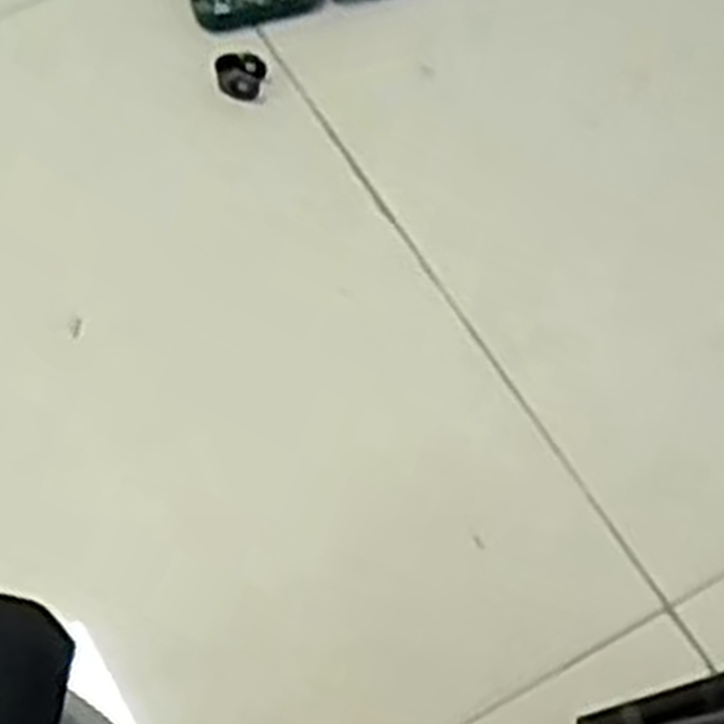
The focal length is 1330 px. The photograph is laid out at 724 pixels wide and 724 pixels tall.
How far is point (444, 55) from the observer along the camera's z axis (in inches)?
49.83

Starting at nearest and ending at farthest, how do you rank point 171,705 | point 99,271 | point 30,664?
point 30,664 < point 171,705 < point 99,271

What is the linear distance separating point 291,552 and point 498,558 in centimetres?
16.0

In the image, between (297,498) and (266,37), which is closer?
(297,498)

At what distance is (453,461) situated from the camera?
1.051 metres

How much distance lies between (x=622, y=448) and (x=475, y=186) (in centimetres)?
28.9

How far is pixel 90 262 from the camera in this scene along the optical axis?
1157 millimetres

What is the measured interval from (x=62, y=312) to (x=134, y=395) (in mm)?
119

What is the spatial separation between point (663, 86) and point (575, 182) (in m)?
0.124

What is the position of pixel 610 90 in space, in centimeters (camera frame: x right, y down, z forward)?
(22.9, -24.8, 127.2)

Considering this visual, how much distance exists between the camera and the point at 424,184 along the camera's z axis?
1.205m

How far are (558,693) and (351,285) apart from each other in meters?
0.387

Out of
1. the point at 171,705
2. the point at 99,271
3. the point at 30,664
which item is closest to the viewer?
the point at 30,664

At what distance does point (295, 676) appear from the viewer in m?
0.981

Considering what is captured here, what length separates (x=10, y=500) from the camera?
1.051 meters

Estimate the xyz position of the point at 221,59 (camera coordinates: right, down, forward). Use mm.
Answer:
(-127, -269, 1233)

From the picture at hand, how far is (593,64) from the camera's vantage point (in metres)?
1.273

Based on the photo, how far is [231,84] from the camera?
1.227m

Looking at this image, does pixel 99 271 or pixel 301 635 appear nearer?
pixel 301 635

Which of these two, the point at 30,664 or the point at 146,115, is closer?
the point at 30,664

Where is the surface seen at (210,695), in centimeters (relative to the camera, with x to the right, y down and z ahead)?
(-11.3, 24.8, 96.9)

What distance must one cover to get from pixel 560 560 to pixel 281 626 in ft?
0.728

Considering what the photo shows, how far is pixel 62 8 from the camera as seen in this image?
127.7cm
